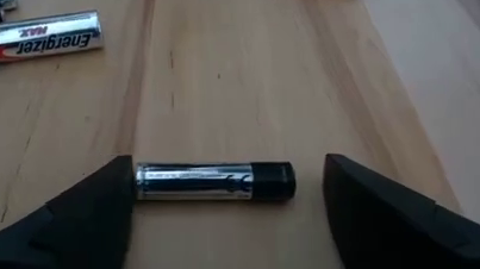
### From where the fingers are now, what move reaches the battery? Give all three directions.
0.2 cm to the left, 0.1 cm down, 0.4 cm back

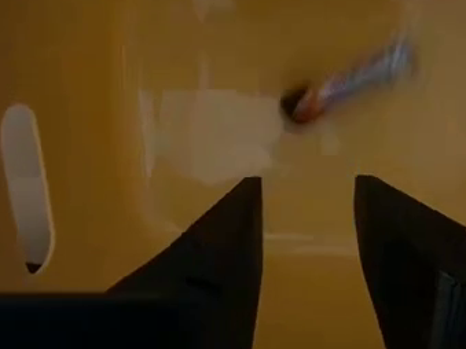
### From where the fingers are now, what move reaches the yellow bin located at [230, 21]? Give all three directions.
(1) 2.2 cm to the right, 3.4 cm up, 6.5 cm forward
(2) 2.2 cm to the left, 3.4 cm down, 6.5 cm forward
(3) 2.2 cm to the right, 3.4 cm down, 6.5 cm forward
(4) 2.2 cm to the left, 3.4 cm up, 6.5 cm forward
4

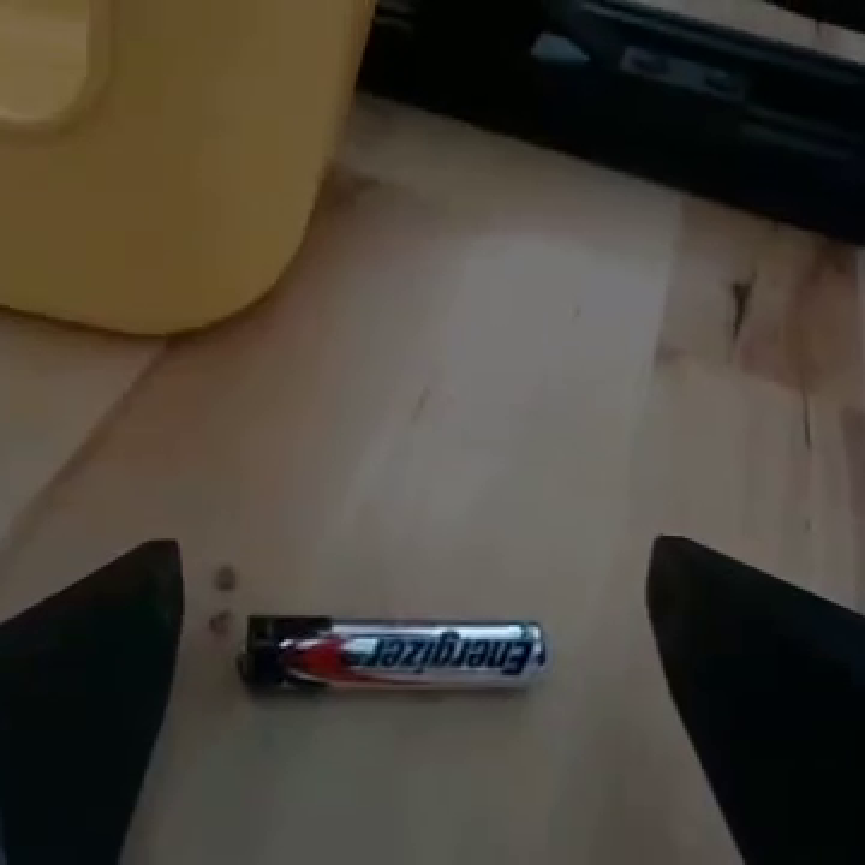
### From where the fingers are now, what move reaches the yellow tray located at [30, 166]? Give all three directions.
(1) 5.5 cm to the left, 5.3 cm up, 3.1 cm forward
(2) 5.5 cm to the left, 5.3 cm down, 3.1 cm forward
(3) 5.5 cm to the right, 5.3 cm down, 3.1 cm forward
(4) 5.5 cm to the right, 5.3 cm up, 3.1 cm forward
1

